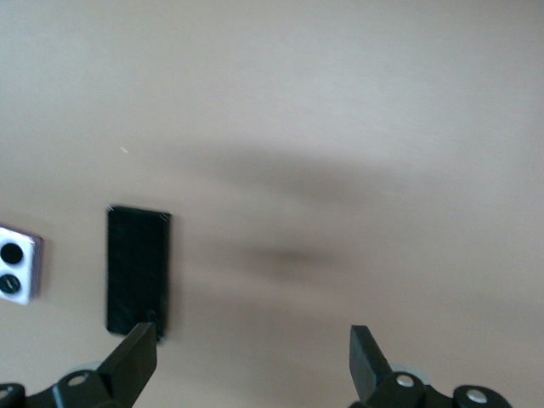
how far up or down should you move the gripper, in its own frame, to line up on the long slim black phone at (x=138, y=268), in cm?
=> 2.3 cm down
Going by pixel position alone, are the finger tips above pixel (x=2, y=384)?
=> yes
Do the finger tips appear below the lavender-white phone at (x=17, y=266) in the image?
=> yes
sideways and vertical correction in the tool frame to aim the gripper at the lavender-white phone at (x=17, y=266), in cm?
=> 29.3 cm left, 2.6 cm down
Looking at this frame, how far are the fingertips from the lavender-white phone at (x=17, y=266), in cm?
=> approx. 36.6 cm
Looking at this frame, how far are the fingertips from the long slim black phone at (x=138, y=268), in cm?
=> approx. 24.7 cm
